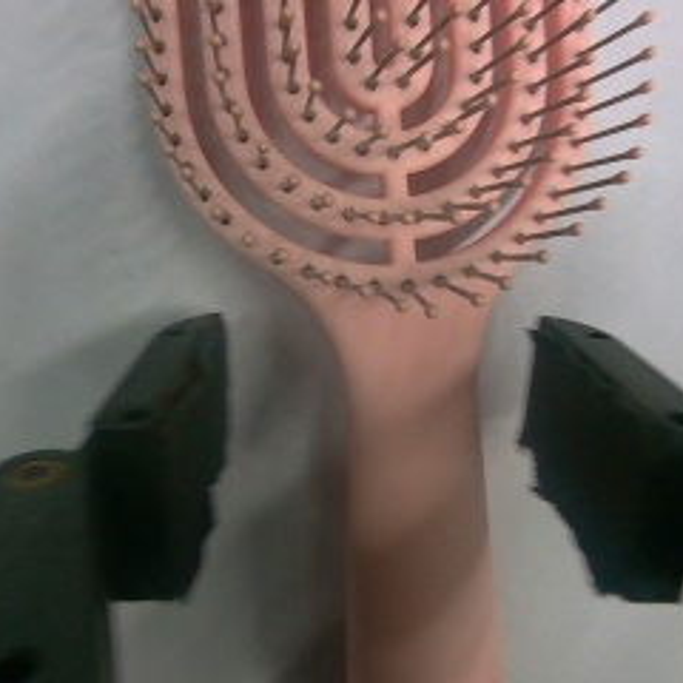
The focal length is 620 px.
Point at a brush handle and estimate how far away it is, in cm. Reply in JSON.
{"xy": [425, 633], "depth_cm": 8.6}
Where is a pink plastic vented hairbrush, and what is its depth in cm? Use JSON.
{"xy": [382, 143], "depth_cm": 9.7}
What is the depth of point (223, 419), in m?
0.090
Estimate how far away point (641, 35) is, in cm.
10.9
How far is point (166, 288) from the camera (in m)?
0.109
